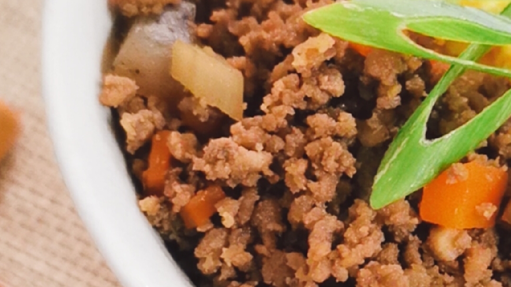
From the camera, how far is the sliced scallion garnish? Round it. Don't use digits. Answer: twenty centimetres
